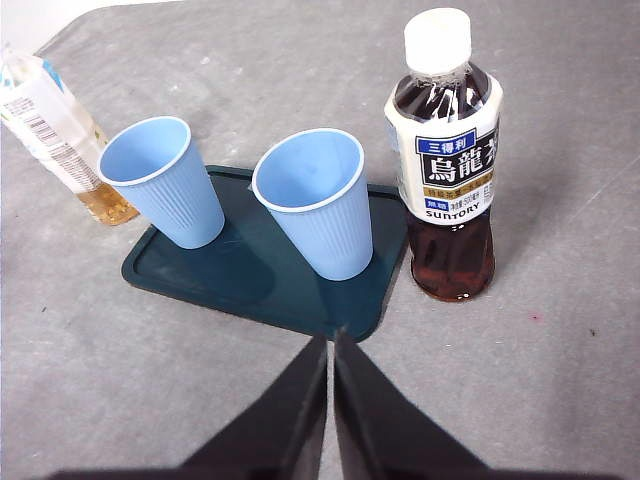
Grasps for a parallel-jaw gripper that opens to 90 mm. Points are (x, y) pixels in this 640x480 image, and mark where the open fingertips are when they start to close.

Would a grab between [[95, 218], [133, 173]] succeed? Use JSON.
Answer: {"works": false, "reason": "finger_hits_object"}

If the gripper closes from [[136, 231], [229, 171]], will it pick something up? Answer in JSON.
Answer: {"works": false, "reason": "slips"}

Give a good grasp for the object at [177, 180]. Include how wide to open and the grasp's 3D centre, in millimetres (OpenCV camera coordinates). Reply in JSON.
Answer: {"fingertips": [[126, 215], [215, 157]], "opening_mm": 90, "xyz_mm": [-136, -46, 393]}

